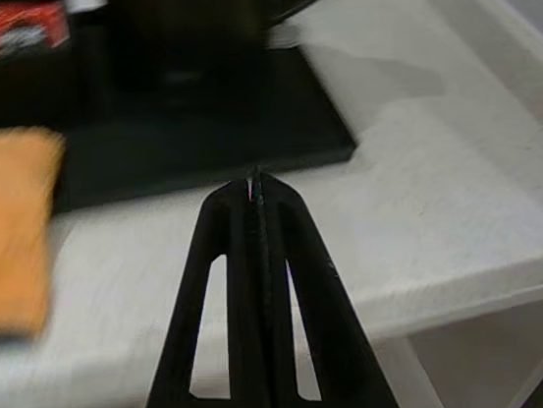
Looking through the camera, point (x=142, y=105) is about 477 mm away.
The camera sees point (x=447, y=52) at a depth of 545 mm.
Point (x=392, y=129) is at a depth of 480 mm.
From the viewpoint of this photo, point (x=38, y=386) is 339 mm away.
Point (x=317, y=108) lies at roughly 478 mm from the camera.
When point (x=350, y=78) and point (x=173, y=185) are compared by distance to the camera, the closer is point (x=173, y=185).
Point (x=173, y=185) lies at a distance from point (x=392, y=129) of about 168 mm.
